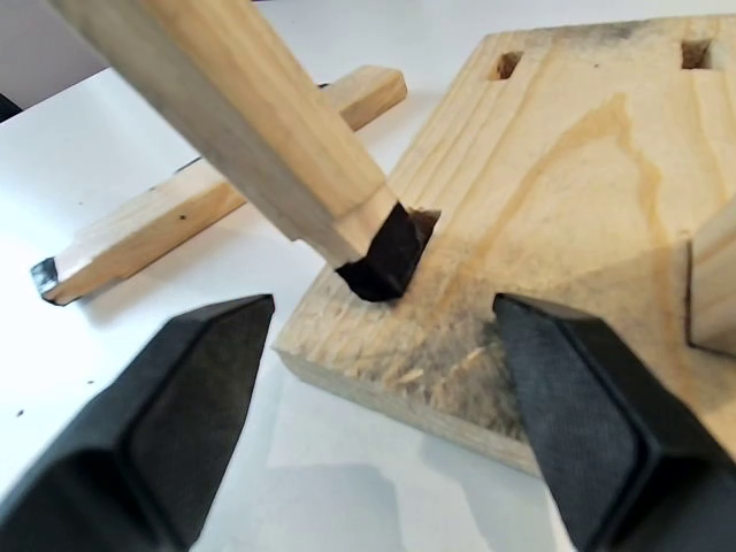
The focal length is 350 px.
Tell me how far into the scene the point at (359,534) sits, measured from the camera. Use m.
0.096 metres.
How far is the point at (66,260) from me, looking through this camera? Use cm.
17.6 centimetres.
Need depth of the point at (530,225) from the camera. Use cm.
11.2 centimetres.
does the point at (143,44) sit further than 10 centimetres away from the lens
No.
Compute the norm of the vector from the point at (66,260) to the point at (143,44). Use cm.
16.3 centimetres.
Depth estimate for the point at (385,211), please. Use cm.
10.2 centimetres.
